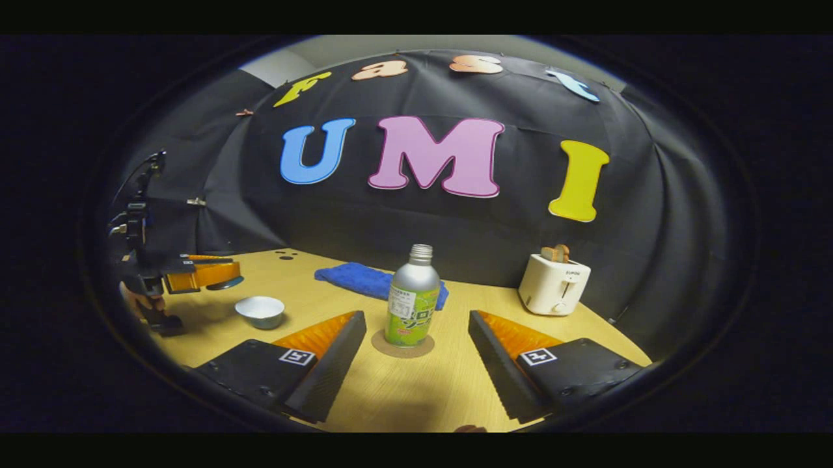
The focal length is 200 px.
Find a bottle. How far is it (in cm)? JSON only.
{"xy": [414, 283], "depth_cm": 23.1}
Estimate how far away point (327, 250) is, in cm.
65.0
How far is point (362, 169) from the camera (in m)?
0.516
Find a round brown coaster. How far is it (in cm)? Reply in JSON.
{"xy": [406, 353], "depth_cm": 24.6}
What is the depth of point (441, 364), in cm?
22.5
